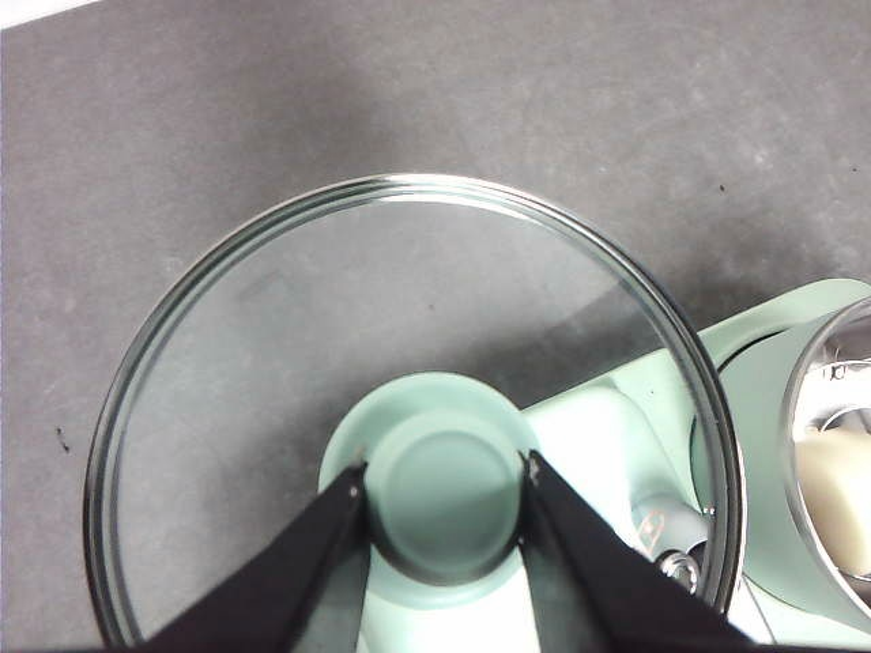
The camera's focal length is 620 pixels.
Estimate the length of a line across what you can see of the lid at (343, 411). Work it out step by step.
True span ≈ 15.6 cm
Endpoints: (96, 435), (715, 377)
Span in the image = √((715 − 96)² + (435 − 377)²) = 622 px
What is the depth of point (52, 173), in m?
0.402
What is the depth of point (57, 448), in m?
0.366
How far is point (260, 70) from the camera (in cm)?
43.0
